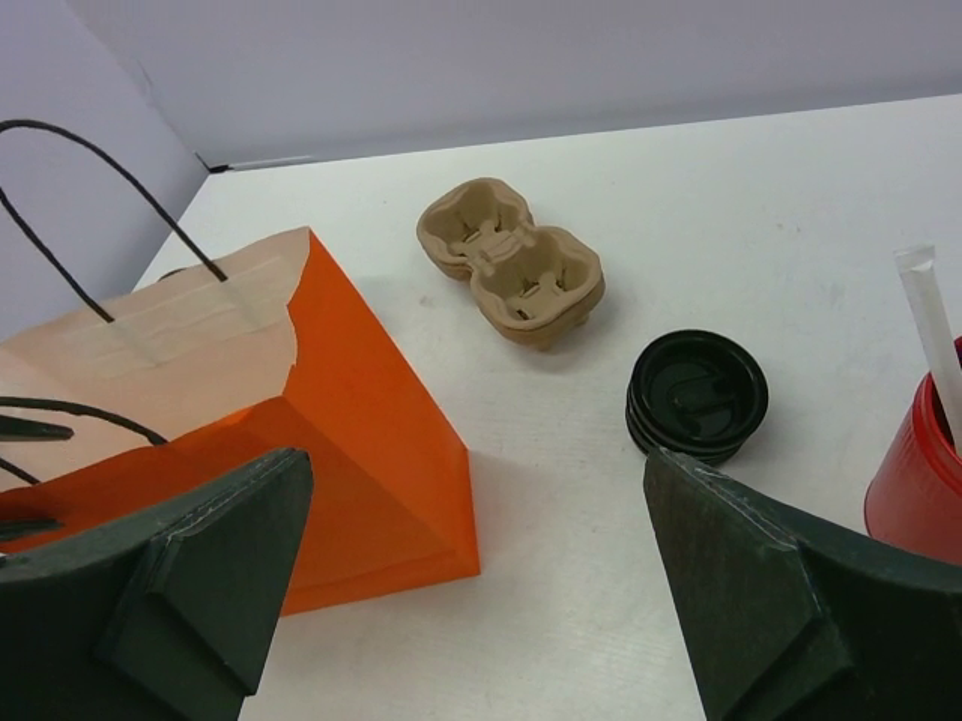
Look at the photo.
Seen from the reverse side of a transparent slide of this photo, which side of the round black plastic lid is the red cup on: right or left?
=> left
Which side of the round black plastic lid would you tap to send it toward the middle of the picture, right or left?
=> right
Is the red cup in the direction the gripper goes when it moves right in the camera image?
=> yes
